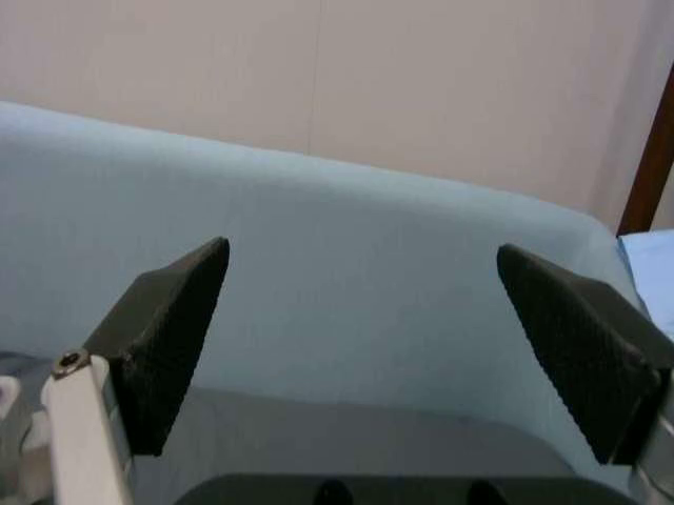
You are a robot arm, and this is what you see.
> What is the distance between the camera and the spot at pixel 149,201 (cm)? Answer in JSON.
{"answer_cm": 32.1}
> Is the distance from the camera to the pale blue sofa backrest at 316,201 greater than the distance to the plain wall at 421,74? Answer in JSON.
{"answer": false}
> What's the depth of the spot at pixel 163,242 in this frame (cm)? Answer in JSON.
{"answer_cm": 32.8}
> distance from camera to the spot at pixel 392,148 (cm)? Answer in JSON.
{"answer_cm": 45.1}
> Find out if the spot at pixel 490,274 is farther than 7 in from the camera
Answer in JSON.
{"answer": true}
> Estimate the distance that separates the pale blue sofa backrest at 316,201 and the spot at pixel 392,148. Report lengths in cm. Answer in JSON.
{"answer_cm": 16.8}
